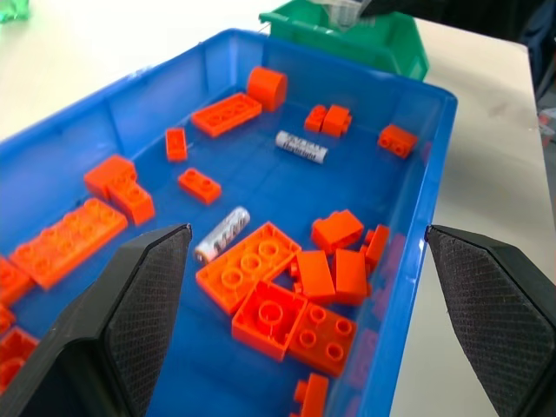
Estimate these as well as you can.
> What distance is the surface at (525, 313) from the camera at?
6.1 cm
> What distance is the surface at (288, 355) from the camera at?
17.7 cm
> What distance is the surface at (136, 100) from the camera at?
24.9 cm
